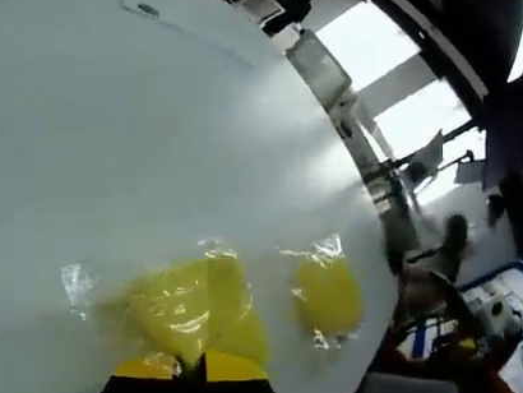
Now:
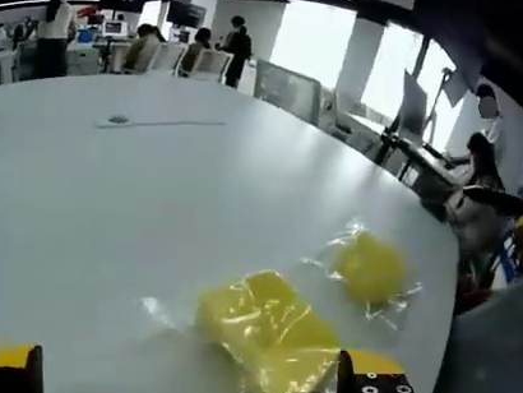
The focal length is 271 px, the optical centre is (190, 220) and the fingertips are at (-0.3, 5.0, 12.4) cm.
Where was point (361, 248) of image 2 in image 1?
[331, 273]
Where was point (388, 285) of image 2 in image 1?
[339, 321]
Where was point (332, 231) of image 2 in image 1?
[306, 237]
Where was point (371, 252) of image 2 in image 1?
[338, 283]
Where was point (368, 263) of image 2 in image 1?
[331, 291]
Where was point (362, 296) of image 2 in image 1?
[313, 322]
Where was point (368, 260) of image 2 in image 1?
[332, 289]
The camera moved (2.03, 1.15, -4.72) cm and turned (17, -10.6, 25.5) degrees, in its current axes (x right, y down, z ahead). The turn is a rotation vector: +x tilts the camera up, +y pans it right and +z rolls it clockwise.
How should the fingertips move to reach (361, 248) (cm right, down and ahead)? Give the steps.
Match in image 1: (331, 273)
Lens distortion: too large to triangulate
Depth ≈ 22.6 cm
Right of the camera ≈ 16.8 cm
Down from the camera ≈ 2.7 cm
From the fingertips = (right, down, depth) - fingertips = (16.8, 2.7, 22.6) - (-0.3, 5.0, 12.4) = (17.1, -2.3, 10.2) cm
Between the fingers? no
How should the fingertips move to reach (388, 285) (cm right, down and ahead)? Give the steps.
Match in image 1: (339, 321)
Lens distortion: too large to triangulate
Depth ≈ 21.3 cm
Right of the camera ≈ 19.9 cm
Down from the camera ≈ 6.5 cm
From the fingertips = (right, down, depth) - fingertips = (19.9, 6.5, 21.3) - (-0.3, 5.0, 12.4) = (20.2, 1.5, 8.9) cm
Between the fingers? no
